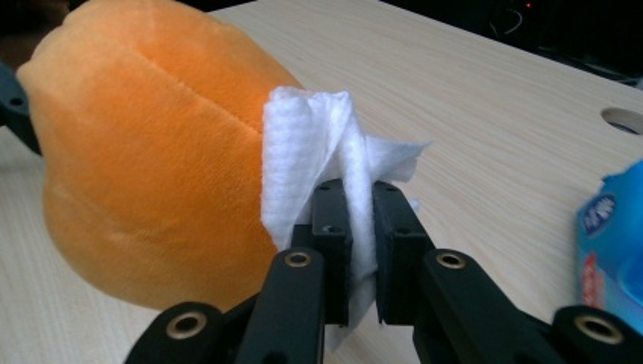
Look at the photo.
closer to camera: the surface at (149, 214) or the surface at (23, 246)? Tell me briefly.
Should be the surface at (149, 214).
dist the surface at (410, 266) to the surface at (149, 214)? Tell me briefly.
8.7 cm or so.
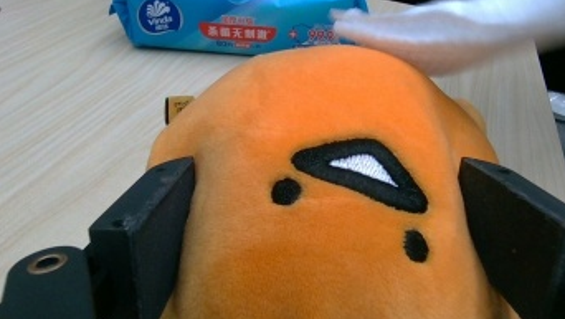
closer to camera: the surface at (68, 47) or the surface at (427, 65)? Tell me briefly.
Should be the surface at (427, 65).
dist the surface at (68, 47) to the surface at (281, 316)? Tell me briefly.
32.3 cm or so.
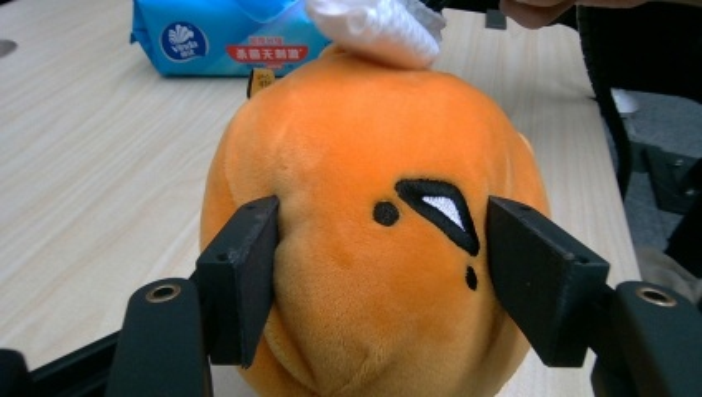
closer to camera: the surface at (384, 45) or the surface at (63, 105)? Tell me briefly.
Should be the surface at (384, 45).
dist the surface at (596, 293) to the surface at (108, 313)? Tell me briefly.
18.2 cm or so.
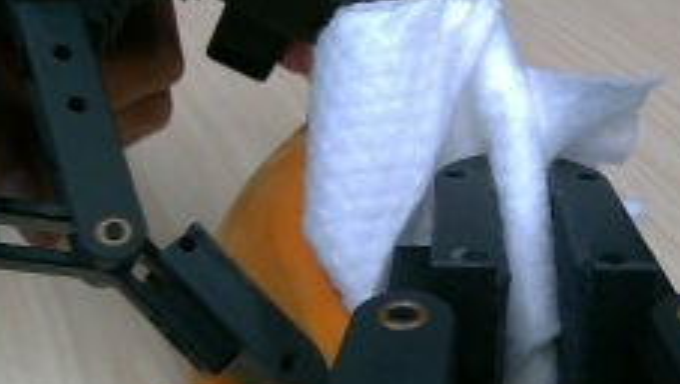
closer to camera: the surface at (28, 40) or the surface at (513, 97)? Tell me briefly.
Should be the surface at (513, 97).
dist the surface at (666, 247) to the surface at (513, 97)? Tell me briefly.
21.4 cm or so.
